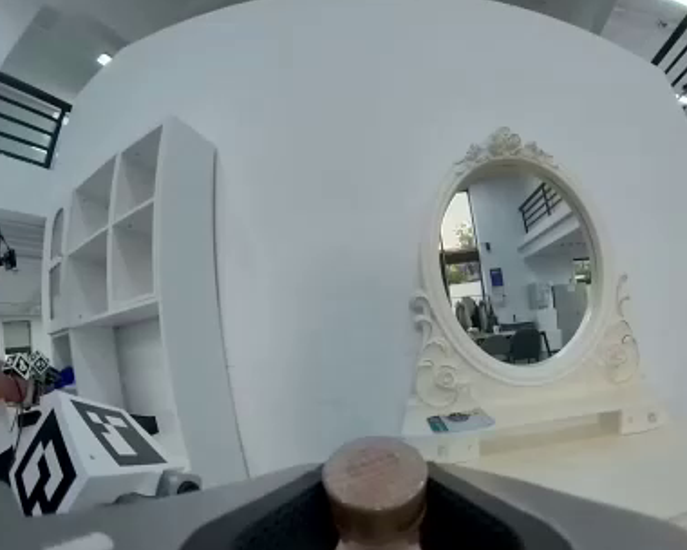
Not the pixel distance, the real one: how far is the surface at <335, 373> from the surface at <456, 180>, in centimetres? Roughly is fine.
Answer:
64 cm
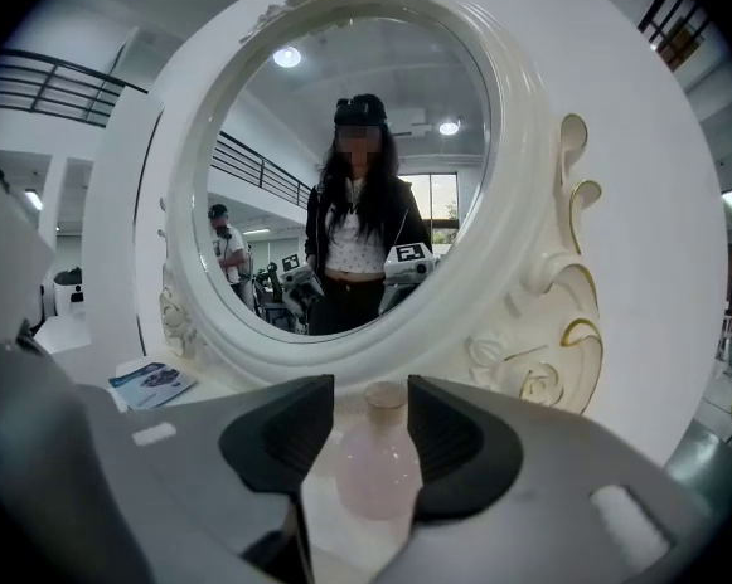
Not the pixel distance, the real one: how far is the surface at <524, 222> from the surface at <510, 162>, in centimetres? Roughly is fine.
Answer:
4 cm
